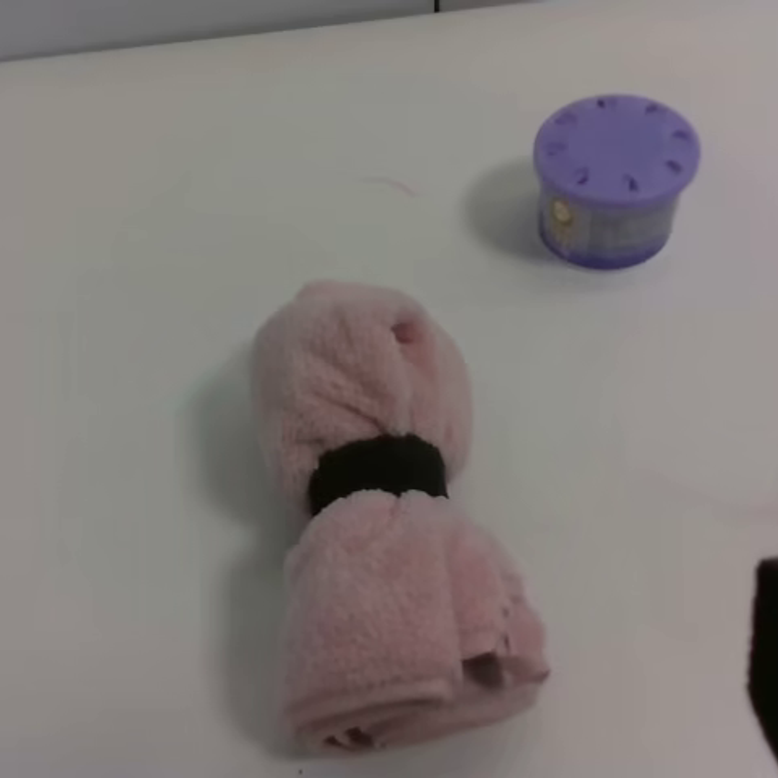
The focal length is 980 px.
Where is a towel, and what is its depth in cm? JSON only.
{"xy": [417, 632], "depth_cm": 30.4}
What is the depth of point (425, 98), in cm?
58.9
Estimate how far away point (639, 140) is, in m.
0.455
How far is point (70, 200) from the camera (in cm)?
55.7
